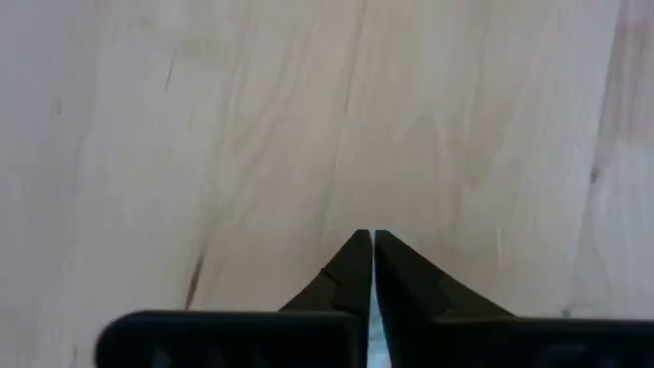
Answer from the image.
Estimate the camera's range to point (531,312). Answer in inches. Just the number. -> 4.5
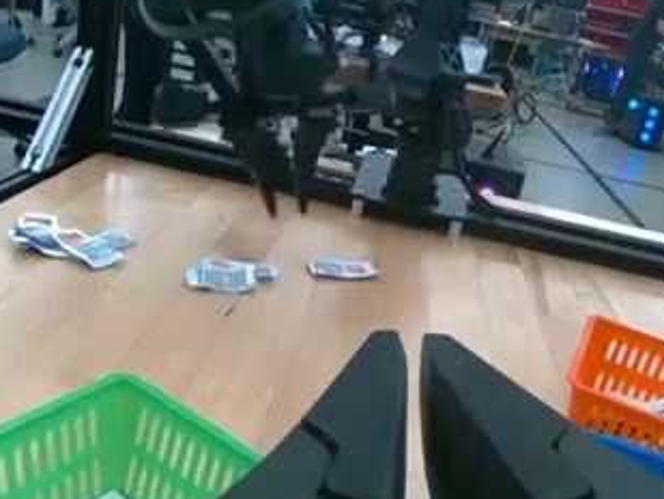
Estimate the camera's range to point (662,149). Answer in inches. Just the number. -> 167.6
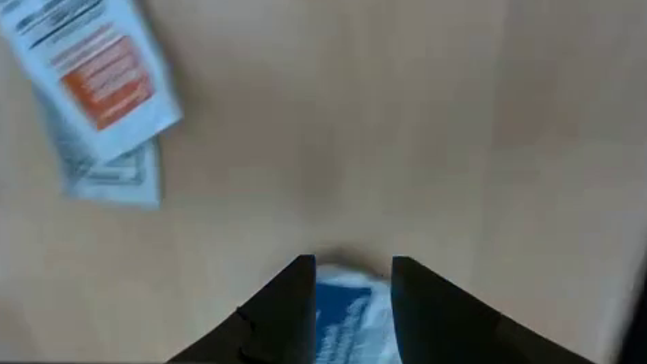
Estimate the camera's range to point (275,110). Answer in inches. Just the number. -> 6.2
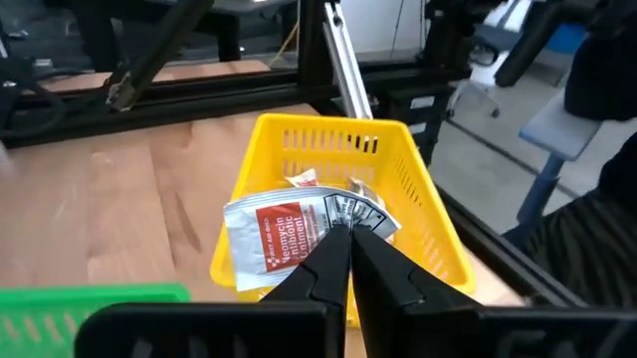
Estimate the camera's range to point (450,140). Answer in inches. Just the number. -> 78.3
